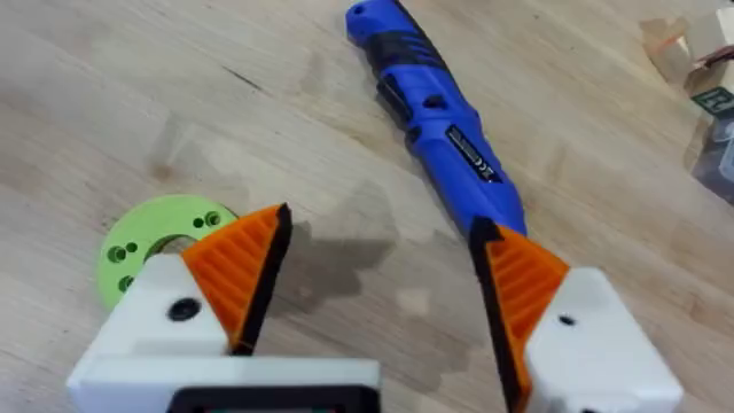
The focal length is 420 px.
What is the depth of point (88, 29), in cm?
28.3
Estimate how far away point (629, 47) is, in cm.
37.3
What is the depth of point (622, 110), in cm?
36.2
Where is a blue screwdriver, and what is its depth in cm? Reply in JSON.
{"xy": [437, 117], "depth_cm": 28.3}
